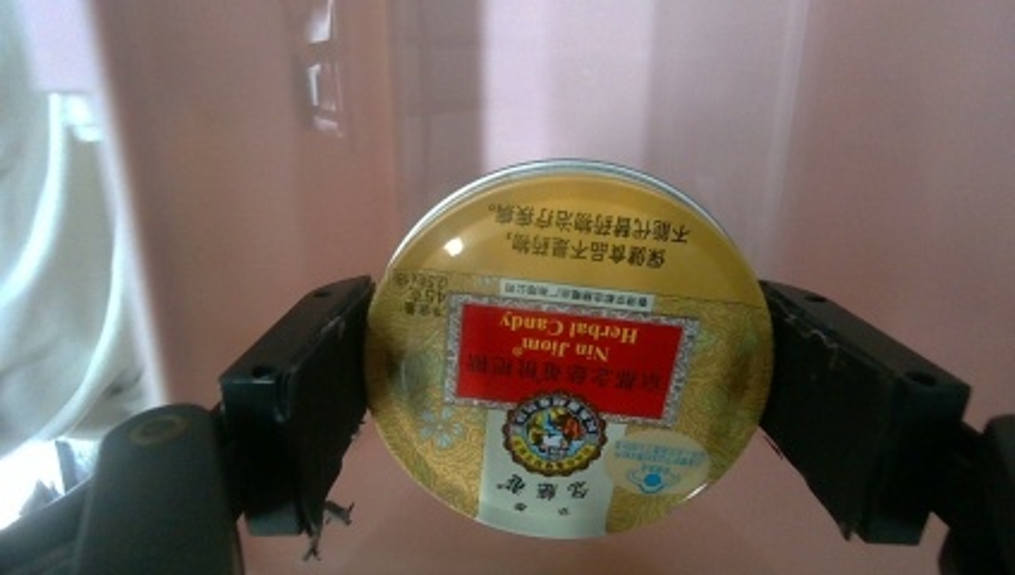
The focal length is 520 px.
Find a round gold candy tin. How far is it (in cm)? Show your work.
Location: (568, 334)
Edges: (367, 348), (769, 348)
Apparent size = 769 - 367 = 402 px
True size: about 6.4 cm
Depth = focal length * true size / apparent size = 520 * 6.4 / 402 = 8.3 cm
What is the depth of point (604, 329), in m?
0.080
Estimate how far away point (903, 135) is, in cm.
17.8
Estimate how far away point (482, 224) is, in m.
0.077
